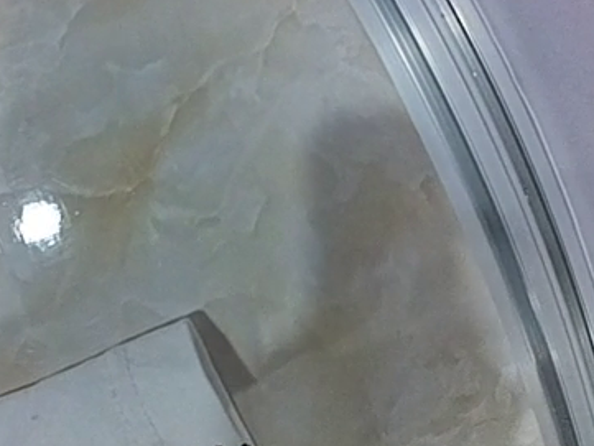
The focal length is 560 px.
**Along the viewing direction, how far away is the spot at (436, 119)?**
17.4 centimetres.

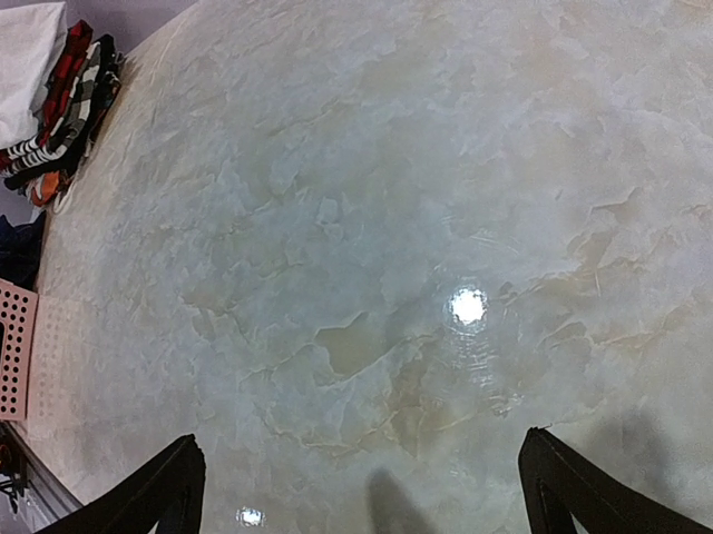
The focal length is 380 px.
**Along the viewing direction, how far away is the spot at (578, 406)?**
13.1 centimetres.

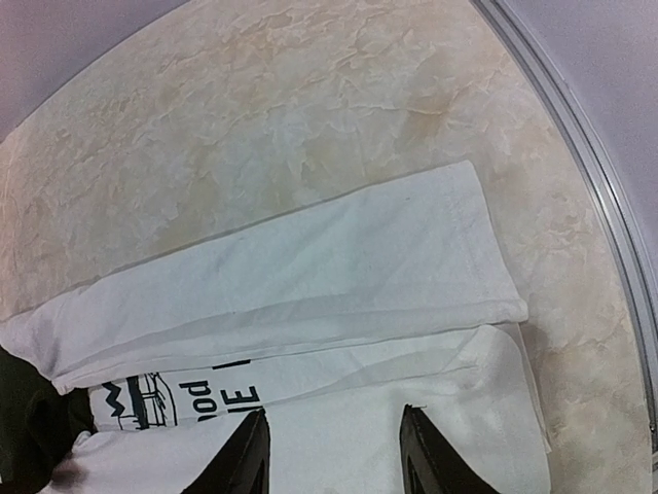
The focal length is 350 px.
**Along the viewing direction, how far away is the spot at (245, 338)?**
23.7 centimetres.

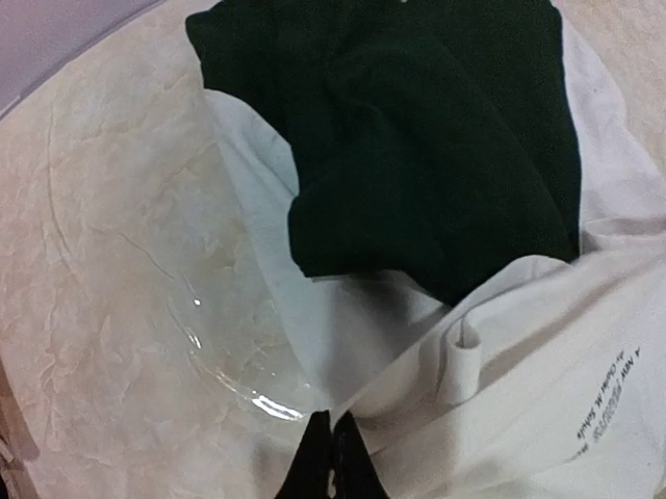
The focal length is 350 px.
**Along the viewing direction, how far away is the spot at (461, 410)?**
11.6 centimetres.

